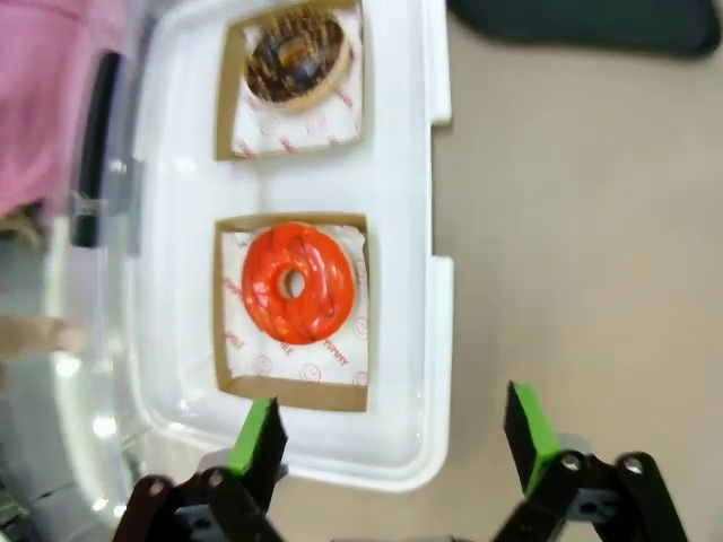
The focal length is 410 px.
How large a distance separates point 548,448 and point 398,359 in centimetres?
21.6

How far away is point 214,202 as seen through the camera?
13.81 inches

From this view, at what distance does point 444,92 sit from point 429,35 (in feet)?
0.17

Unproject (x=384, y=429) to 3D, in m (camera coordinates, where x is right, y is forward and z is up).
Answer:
(0.012, 0.317, -0.111)

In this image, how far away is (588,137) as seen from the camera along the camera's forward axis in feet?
0.87

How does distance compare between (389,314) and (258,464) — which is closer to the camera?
(258,464)

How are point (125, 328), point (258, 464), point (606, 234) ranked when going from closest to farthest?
point (258, 464) < point (606, 234) < point (125, 328)

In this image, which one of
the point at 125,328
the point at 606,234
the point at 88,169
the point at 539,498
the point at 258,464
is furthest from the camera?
the point at 125,328

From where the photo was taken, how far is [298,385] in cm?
32.6

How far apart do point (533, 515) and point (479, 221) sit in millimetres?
246

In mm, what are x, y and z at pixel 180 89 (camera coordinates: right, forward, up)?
(-197, 357, 211)

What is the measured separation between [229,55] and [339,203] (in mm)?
178

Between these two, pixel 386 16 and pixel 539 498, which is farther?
pixel 386 16

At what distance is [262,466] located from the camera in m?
0.11

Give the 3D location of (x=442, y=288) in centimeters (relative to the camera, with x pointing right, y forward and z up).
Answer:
(4.9, 27.3, 0.3)

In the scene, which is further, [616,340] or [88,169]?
[616,340]

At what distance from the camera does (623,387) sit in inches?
10.46

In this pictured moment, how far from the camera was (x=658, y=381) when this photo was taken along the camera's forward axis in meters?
0.26

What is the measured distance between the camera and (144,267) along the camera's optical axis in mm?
370

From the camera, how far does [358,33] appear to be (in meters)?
0.29

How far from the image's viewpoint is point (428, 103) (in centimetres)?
27.4

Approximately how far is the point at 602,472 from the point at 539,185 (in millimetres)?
238

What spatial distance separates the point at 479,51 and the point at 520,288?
0.634 ft
